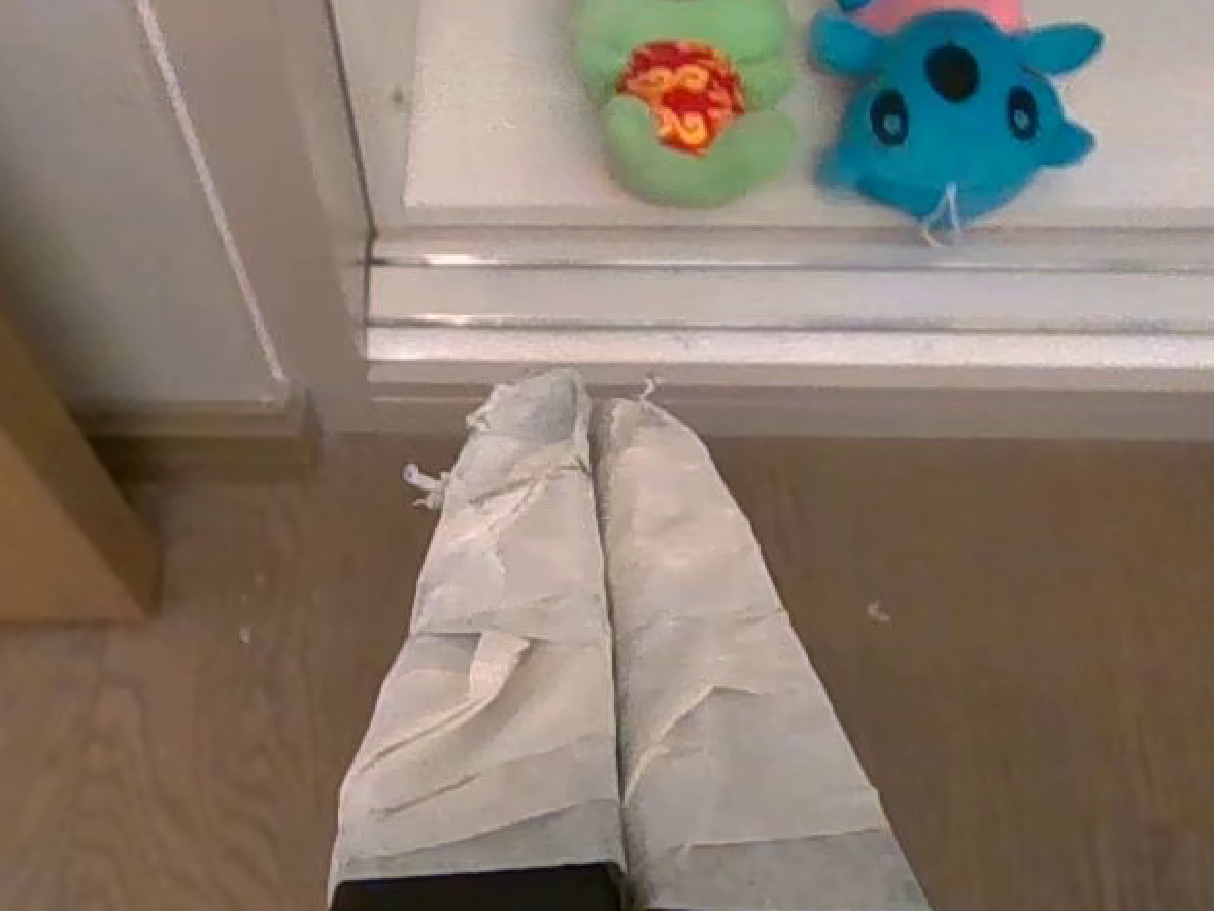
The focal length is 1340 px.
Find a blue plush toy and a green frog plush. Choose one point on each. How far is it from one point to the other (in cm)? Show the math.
Blue plush toy: at (949, 139), depth ≈ 70.7 cm
Green frog plush: at (683, 11), depth ≈ 75.1 cm
Offset in the image plane ≈ 15.8 cm
Depth offset = 75.1 − 70.7 = 4.4 cm
Distance = √(offset in the image plane² + depth offset²) = √(15.8² + 4.4²) = 16.4 cm
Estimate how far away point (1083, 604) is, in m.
0.76
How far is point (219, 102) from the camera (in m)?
0.55
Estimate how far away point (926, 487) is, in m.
0.80
